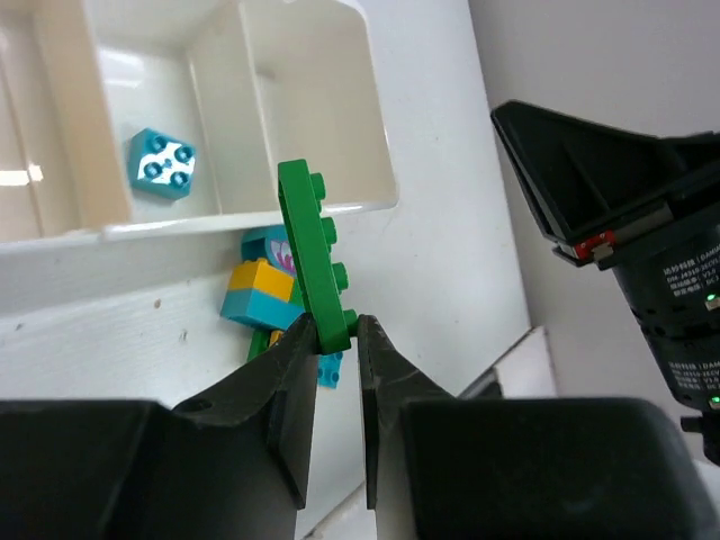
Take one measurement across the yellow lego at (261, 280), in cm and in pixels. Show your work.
Actual size ~ 2.1 cm
Opposite edges: (259, 291), (265, 260)
Size in pixels = sqrt((265 - 259)**2 + (291 - 260)**2) = 32 px
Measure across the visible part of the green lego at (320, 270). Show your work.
Actual size ~ 6.0 cm
Opposite edges: (293, 161), (340, 350)
Size in pixels = sqrt((340 - 293)**2 + (350 - 161)**2) = 195 px
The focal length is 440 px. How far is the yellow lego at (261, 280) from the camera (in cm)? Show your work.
Distance = focal length * actual size / size in pixels = 440 * 2.1 / 32 = 28.9 cm
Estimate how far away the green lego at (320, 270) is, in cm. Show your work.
Distance = focal length * actual size / size in pixels = 440 * 6.0 / 195 = 13.5 cm
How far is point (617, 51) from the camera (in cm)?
58.0
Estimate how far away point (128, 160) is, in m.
0.26
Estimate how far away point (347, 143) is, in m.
0.33
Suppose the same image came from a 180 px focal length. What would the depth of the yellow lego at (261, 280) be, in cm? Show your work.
Distance = focal length * actual size / size in pixels = 180 * 2.1 / 32 = 11.8 cm
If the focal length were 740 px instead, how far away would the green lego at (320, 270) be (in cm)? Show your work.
Distance = focal length * actual size / size in pixels = 740 * 6.0 / 195 = 22.8 cm
